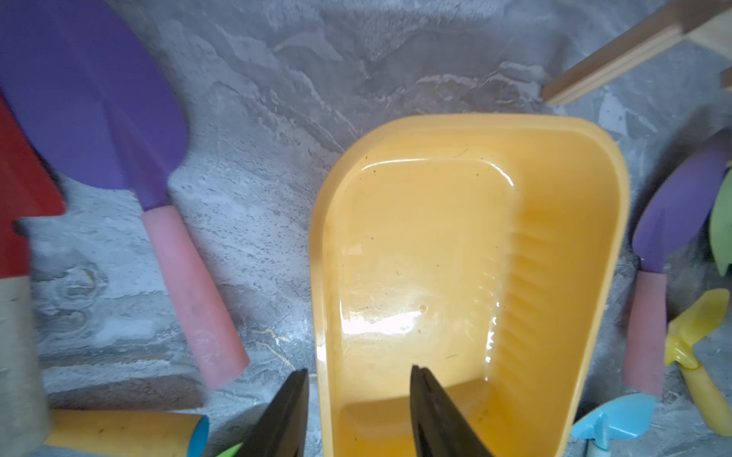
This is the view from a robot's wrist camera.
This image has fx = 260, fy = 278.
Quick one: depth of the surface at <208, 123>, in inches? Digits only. 5.7
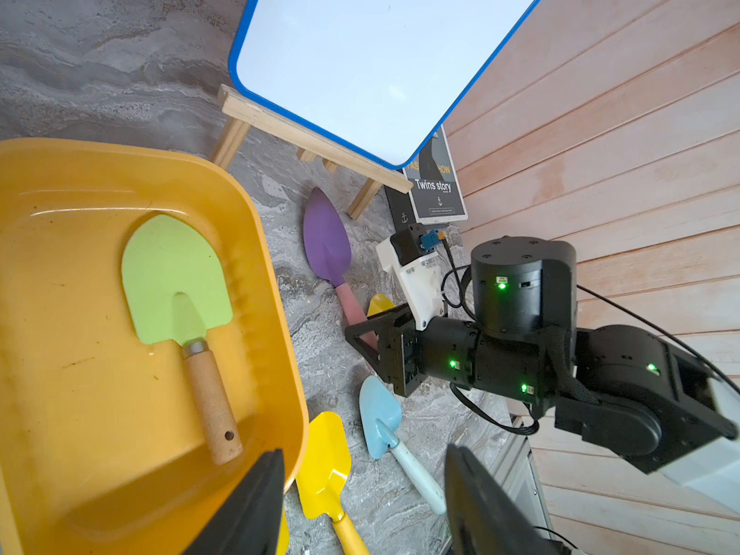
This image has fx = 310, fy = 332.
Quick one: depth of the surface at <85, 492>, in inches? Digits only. 7.5
